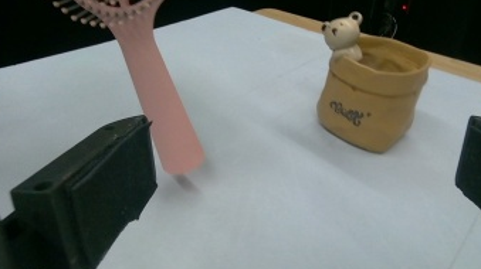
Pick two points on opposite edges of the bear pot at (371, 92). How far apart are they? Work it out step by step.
Real span ≈ 9.7 cm
Edges: (336, 134), (385, 37)
Span in the image = sqrt((385 - 336)^2 + (134 - 37)^2) = 109 px
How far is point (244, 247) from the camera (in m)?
0.194
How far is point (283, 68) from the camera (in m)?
0.399
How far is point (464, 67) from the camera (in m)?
0.435
